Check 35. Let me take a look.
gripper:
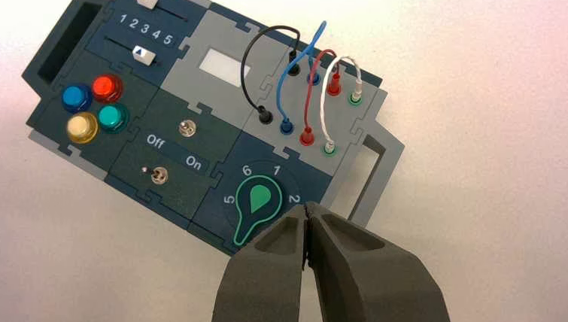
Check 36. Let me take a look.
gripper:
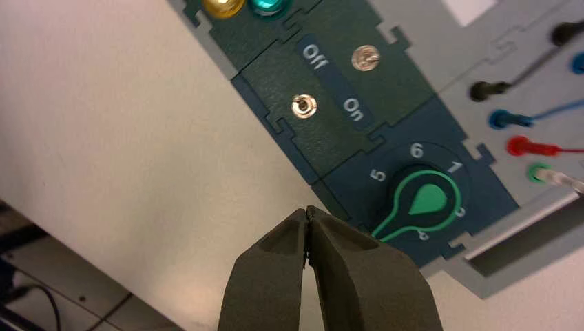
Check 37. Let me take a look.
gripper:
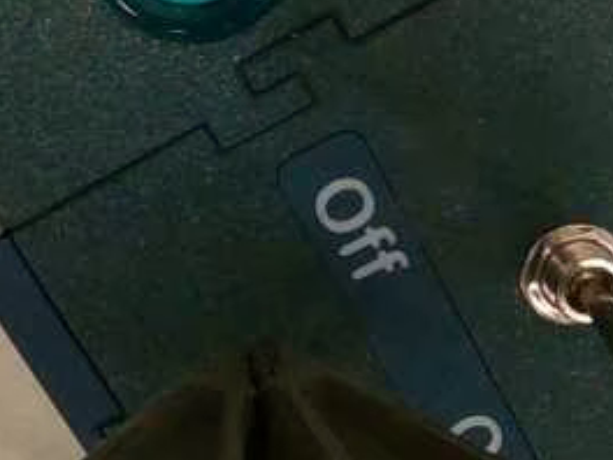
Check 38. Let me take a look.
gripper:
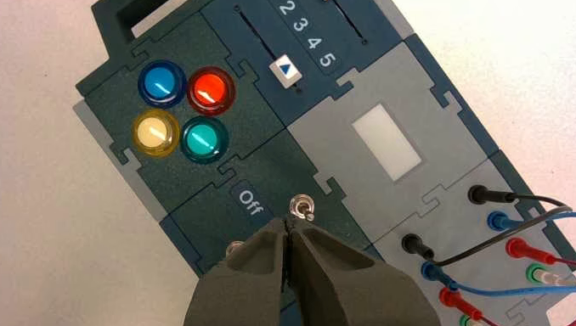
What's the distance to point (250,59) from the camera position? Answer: 242 millimeters.
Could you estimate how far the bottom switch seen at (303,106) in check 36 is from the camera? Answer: 212 millimeters.
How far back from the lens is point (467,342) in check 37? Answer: 165 millimeters.
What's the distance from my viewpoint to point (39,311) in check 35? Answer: 385 millimeters.
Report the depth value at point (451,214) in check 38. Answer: 251 millimeters.
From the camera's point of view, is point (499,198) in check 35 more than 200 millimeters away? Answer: Yes.
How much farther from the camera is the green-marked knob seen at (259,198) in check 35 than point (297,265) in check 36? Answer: 198 millimeters.
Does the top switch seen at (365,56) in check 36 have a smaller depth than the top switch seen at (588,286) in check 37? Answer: No.
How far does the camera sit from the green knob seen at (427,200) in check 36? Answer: 189 millimeters.
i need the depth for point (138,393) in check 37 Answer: 165 millimeters.
